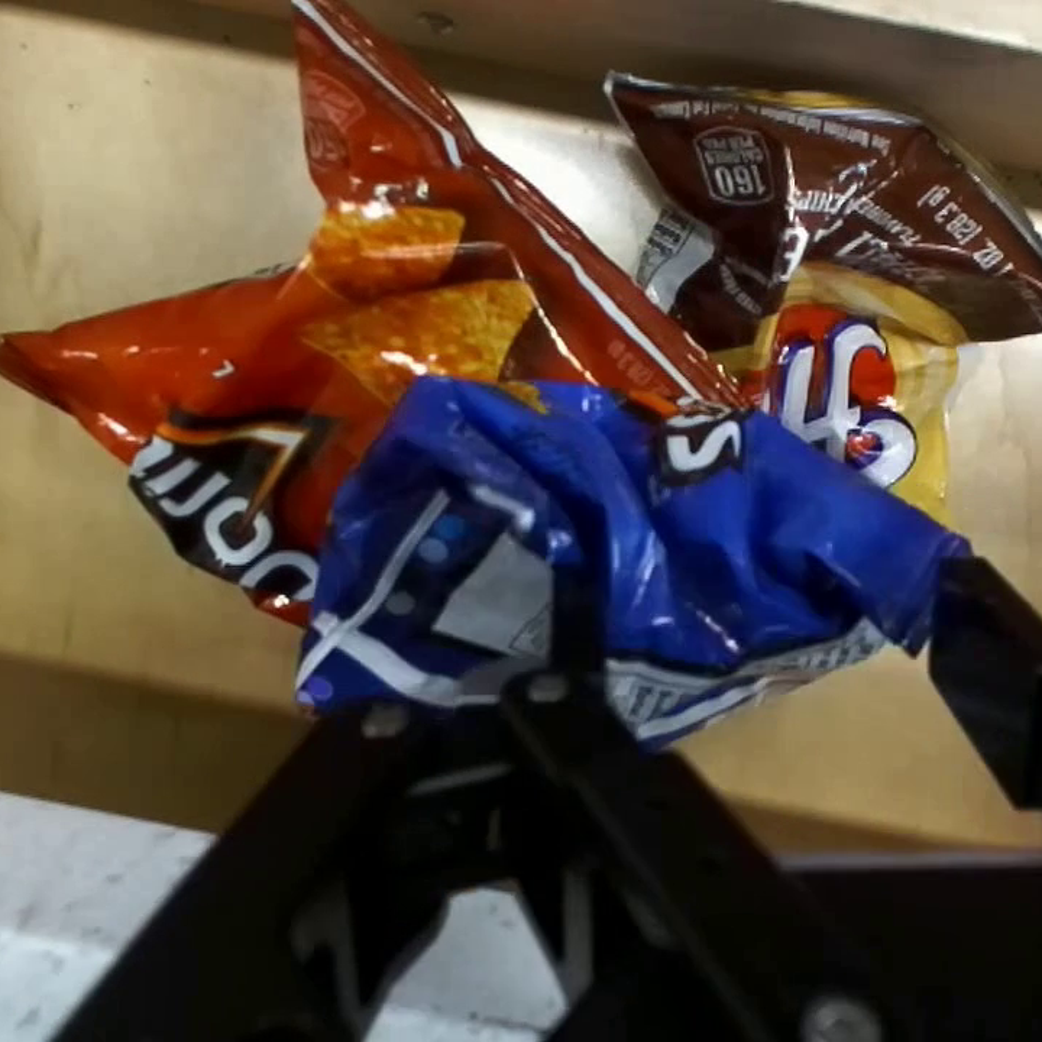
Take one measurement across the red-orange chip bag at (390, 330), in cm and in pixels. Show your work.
Physical size ≈ 10.6 cm
Edges: (176, 549), (531, 188)
Apparent size = sqrt((531 - 176)^2 + (549 - 188)^2) = 506 px
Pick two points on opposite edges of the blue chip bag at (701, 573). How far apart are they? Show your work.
Physical size ≈ 9.9 cm
Edges: (328, 535), (931, 597)
Apparent size = sqrt((931 - 328)^2 + (597 - 535)^2) = 606 px
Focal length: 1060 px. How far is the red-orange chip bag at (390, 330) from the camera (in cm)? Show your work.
Depth = focal length * physical size / apparent size = 1060 * 10.6 / 506 = 22.2 cm
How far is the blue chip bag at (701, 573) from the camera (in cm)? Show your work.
Depth = focal length * physical size / apparent size = 1060 * 9.9 / 606 = 17.3 cm
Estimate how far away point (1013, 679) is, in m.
0.141
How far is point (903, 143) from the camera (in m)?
0.225
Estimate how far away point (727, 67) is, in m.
0.228
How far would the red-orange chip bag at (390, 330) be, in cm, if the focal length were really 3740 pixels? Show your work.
Depth = focal length * physical size / apparent size = 3740 * 10.6 / 506 = 78.3 cm
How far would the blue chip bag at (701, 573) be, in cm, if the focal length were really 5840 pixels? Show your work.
Depth = focal length * physical size / apparent size = 5840 * 9.9 / 606 = 95.4 cm
